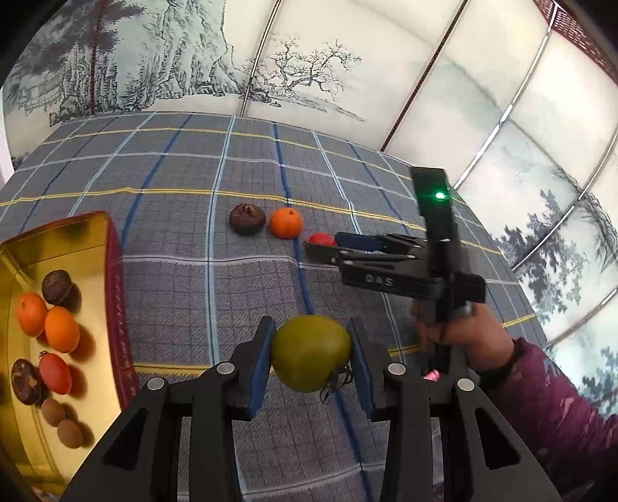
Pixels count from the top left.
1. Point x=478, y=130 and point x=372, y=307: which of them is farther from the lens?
point x=478, y=130
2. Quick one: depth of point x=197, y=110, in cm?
52.4
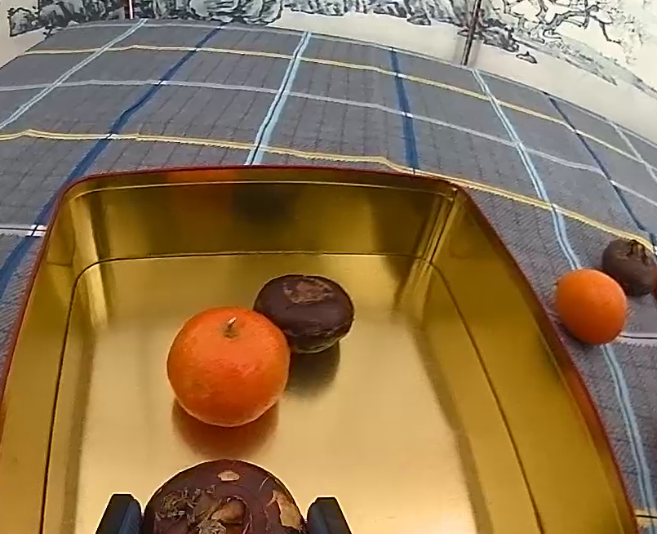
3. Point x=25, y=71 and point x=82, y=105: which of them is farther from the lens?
point x=25, y=71
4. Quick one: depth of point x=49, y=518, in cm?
12.6
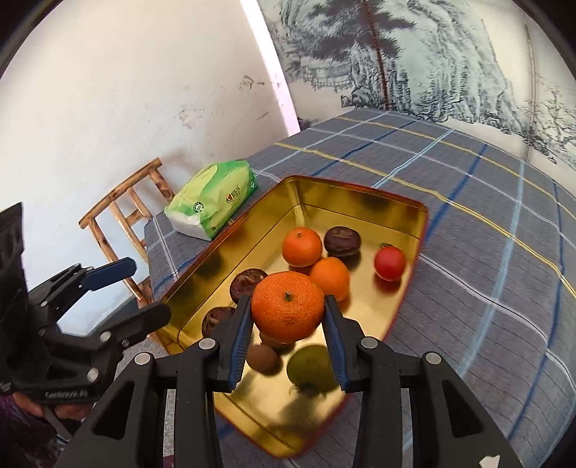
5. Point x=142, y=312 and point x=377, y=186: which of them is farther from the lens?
point x=377, y=186
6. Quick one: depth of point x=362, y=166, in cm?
34.0
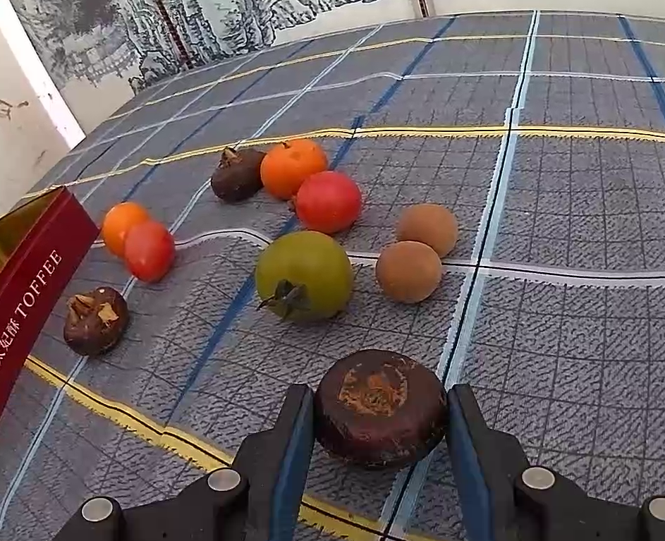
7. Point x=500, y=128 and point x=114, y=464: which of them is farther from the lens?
point x=500, y=128
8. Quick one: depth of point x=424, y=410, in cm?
10.5
